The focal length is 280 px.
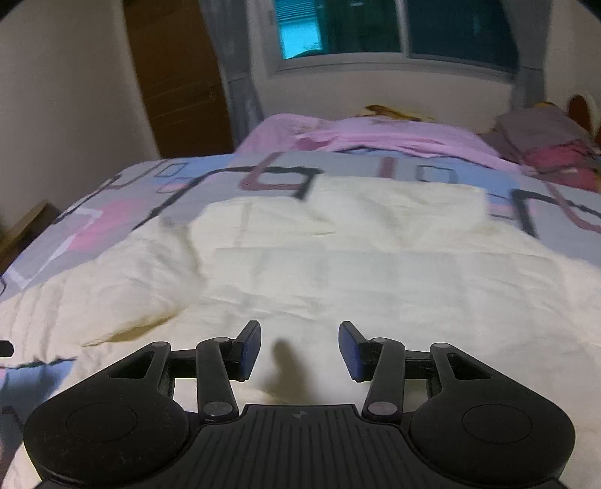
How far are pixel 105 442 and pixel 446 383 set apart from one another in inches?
3.24

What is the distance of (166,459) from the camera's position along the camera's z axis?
3.8 centimetres

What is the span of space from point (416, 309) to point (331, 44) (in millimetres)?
1818

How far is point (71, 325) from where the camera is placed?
23.9 cm

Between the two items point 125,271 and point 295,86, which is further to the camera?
point 295,86

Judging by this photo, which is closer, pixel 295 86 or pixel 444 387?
pixel 444 387

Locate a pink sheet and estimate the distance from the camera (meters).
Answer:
(375,139), 0.609 meters

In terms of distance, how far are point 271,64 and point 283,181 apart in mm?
1587

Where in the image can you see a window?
(375,30)

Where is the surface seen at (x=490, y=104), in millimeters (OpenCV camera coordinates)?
(1158, -954, 1240)

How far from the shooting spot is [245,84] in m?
1.530

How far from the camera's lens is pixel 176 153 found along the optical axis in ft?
6.870

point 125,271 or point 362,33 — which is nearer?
point 125,271

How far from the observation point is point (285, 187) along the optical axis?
1.426 ft

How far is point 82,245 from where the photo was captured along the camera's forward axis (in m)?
0.386

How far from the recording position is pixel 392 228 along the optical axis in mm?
278

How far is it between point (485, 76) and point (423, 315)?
181.7cm

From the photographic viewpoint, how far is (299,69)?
149.8 cm

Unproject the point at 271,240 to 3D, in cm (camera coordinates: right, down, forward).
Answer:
(-3.1, -2.0, 29.0)
